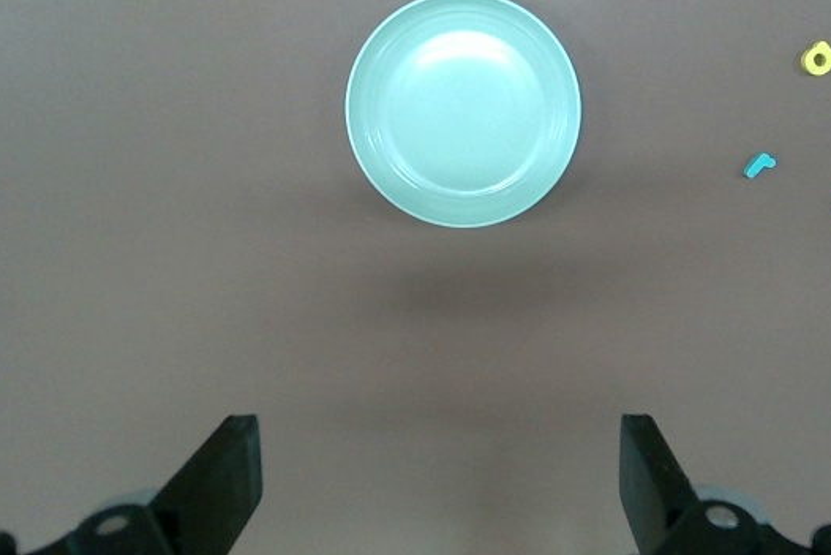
Input: Am I supposed to move up or down in my camera frame to point at the green plate at pixel (463, 98)?
Output: up
Input: how far do I still have to push forward to be even with the green plate at pixel (463, 98)
A rough figure will do.
Output: roughly 38 cm
